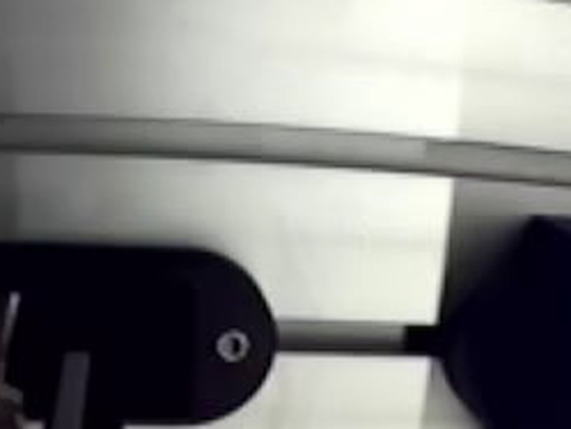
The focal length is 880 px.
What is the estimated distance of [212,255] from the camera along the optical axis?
0.219 metres

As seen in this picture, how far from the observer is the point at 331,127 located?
222 millimetres

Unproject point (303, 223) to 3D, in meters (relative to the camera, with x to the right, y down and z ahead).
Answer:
(0.005, 0.002, 0.226)

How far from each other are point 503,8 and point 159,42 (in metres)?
0.090

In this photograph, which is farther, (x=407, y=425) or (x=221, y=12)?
(x=407, y=425)

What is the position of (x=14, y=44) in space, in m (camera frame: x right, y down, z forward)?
(-0.065, -0.042, 0.204)

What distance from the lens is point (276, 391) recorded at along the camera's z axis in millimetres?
234

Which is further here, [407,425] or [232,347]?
[407,425]

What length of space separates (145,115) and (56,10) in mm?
34

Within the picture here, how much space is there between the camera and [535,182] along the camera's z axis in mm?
238

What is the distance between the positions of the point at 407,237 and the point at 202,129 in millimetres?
60

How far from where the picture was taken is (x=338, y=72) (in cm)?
22.0

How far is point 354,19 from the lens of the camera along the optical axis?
21.8 cm

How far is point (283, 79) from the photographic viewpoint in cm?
21.8

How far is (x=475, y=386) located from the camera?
233 mm

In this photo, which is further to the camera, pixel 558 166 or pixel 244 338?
pixel 558 166

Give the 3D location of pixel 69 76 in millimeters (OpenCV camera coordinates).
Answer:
(-52, -34, 208)

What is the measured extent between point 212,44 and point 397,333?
0.094 metres

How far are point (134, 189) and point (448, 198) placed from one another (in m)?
0.082

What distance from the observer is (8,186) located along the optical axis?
0.692ft
